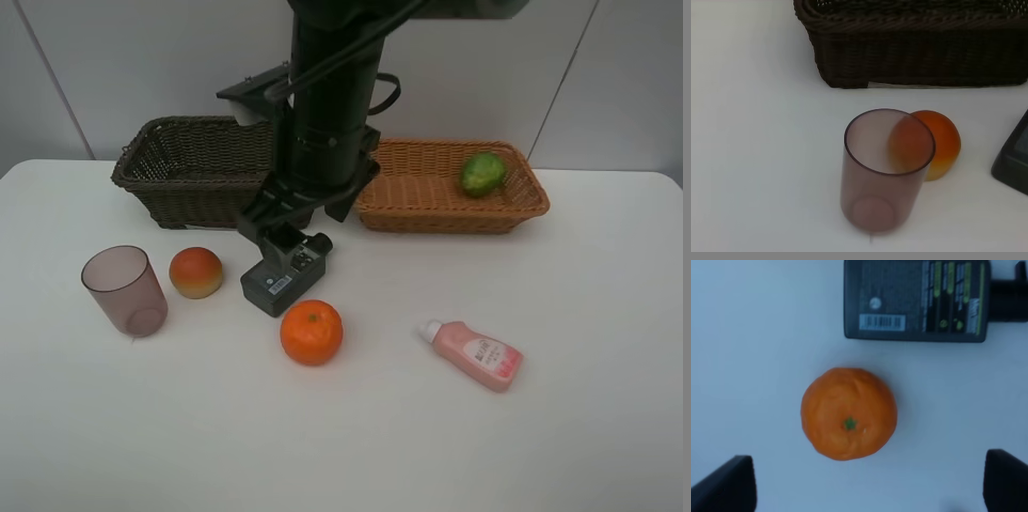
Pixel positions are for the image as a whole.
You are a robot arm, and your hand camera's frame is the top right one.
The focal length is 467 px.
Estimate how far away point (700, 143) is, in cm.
49.4
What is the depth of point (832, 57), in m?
0.485
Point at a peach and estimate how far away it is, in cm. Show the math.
Location: (942, 142)
Edge pixels: (933, 111), (946, 171)
Span in pixels = √((946 - 933)² + (171 - 111)²) = 61 px
True span ≈ 6.0 cm
Depth = focal length · true span / span in pixels = 467 · 6.0 / 61 = 45.9 cm
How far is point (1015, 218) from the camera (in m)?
0.435
